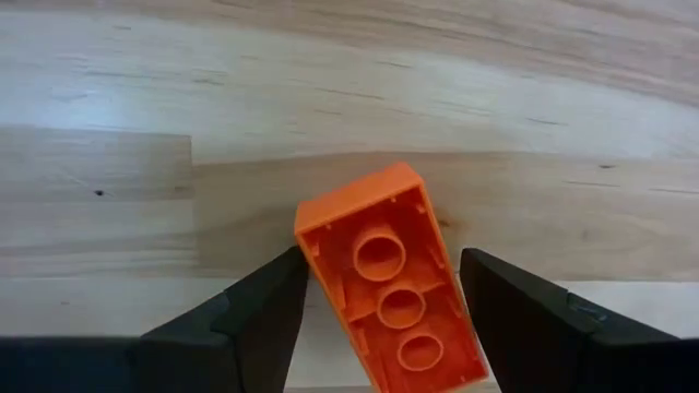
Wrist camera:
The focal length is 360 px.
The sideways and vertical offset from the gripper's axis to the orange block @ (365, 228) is 0.7 cm to the left and 2.1 cm up.
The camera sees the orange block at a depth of 8.3 cm.
